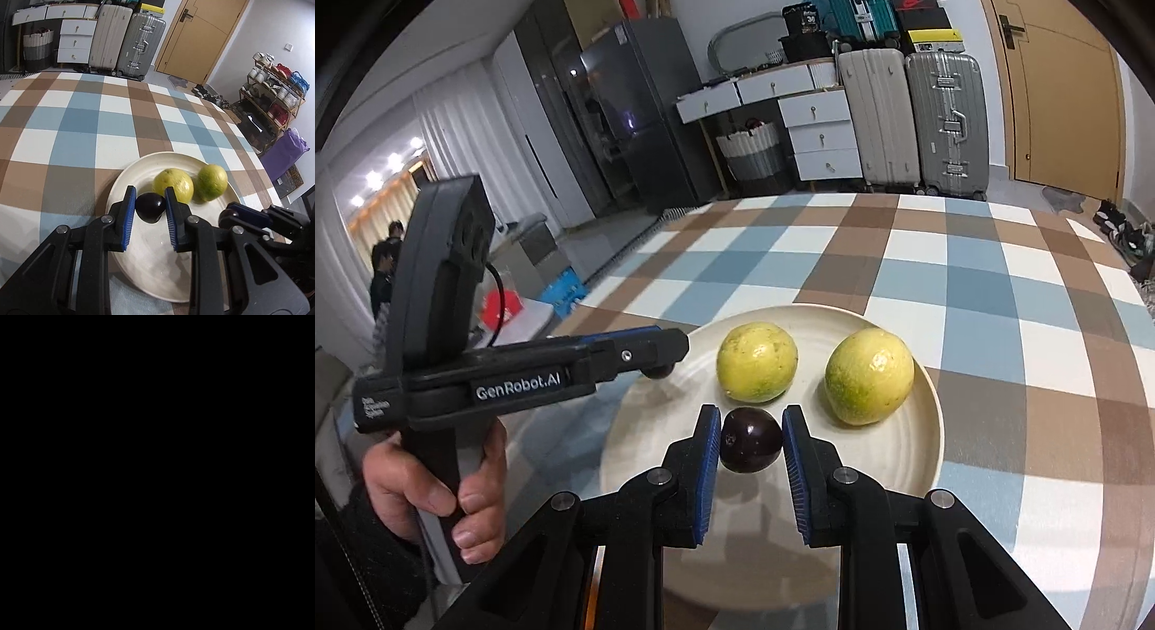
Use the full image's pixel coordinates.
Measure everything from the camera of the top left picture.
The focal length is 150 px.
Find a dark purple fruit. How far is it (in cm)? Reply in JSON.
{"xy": [150, 207], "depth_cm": 10.8}
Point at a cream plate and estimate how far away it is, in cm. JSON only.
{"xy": [152, 257], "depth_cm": 13.1}
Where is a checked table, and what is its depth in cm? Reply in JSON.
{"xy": [76, 135], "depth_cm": 20.8}
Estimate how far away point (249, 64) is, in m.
1.434
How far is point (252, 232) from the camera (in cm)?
9.6
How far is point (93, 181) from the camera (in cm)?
17.3
